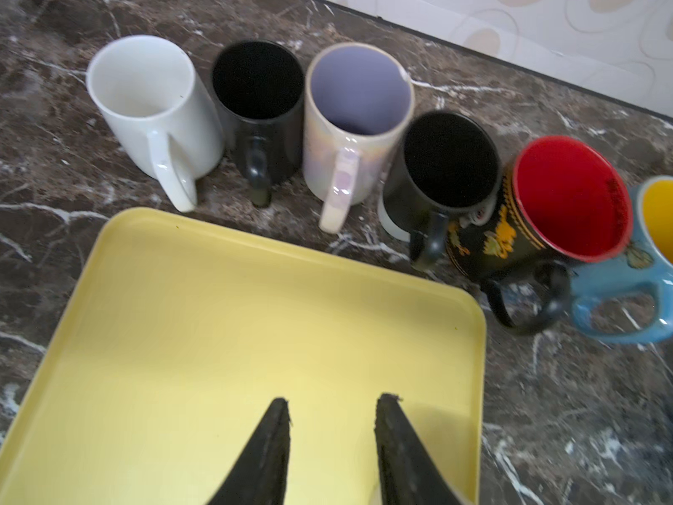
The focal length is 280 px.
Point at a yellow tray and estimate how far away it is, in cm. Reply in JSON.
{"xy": [212, 320], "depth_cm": 26.4}
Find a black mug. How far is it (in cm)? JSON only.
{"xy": [256, 74], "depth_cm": 26.4}
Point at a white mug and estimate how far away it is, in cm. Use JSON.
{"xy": [147, 90], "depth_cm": 26.3}
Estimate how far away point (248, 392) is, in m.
0.25
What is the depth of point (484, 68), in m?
0.41
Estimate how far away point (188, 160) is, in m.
0.26
